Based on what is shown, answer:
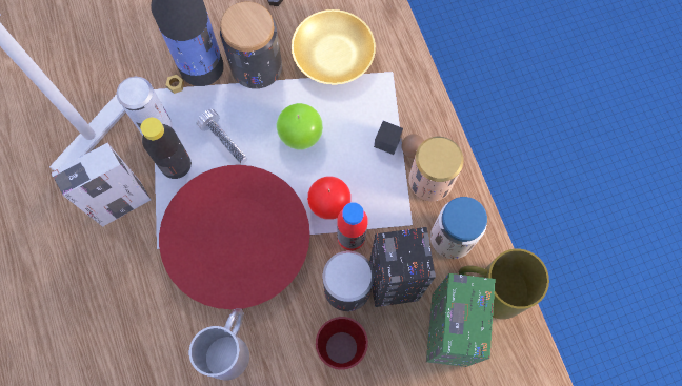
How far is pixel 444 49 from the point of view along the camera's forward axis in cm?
214.8

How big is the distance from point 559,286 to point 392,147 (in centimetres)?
100.9

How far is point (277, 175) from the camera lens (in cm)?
115.0

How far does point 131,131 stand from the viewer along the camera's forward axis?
1173 millimetres

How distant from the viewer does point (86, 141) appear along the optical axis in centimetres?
115.5

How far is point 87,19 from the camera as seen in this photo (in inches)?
48.71

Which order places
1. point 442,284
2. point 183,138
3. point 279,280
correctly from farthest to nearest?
1. point 183,138
2. point 279,280
3. point 442,284

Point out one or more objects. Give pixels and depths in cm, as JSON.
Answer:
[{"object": "cube", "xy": [387, 137], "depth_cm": 113.2}, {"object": "box", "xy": [461, 321], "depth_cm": 90.2}, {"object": "can", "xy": [436, 168], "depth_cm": 103.9}, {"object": "jar", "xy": [251, 44], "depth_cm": 106.7}]

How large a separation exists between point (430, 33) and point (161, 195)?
127.9 centimetres

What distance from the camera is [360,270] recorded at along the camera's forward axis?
0.991m

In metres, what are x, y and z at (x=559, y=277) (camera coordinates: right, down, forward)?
(0.621, 0.239, 1.929)

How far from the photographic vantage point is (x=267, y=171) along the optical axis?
1128mm

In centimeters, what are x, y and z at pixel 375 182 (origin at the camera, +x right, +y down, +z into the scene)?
(5.7, -1.7, 114.6)

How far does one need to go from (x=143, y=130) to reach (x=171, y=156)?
69 millimetres

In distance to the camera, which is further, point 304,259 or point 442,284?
point 304,259

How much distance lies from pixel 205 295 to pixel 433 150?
41.3 cm

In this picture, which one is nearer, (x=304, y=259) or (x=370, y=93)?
(x=304, y=259)

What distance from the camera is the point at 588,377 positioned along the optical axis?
1845 mm
